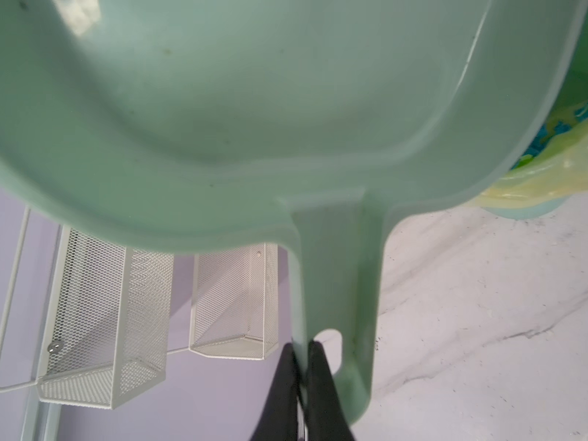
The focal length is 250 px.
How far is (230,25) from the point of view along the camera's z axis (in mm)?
69

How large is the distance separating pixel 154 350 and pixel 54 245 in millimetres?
184

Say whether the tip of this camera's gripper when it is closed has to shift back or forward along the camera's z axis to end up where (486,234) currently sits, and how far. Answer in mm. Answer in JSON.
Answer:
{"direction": "forward", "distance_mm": 228}

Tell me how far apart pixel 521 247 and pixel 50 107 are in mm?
417

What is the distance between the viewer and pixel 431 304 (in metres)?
0.36

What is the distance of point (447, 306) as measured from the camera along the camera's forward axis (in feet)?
1.14

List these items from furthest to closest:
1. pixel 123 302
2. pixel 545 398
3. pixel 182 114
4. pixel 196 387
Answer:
pixel 196 387
pixel 545 398
pixel 123 302
pixel 182 114

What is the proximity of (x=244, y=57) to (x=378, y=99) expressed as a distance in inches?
2.10

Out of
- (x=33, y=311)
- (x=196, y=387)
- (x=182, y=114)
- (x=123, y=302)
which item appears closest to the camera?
(x=182, y=114)

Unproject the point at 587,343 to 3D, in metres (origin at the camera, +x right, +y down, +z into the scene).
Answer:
(0.310, 0.121, 0.249)

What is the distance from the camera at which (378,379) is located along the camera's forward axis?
1.333 feet

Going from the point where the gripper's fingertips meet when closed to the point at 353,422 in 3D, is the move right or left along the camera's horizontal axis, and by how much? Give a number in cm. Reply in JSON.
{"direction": "right", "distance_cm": 1.9}

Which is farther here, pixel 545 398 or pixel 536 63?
pixel 545 398

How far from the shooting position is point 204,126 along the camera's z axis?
7.6cm

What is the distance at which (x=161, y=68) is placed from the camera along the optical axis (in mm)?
67

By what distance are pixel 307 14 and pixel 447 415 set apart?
1.478 ft

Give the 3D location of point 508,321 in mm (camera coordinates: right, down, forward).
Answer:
(266, 117, 297)

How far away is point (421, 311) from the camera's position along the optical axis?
1.217 ft

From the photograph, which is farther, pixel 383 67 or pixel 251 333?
pixel 251 333

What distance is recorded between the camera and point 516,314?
0.29m

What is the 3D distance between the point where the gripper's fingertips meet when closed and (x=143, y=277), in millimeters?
235

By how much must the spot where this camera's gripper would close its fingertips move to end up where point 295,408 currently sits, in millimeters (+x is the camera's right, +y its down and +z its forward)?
(-3, -6, -32)

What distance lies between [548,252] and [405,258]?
0.17 m

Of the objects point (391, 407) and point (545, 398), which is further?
point (391, 407)

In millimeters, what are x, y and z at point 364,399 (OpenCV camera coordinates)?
(26, 62, 92)

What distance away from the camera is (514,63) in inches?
3.30

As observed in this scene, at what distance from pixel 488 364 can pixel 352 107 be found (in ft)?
1.23
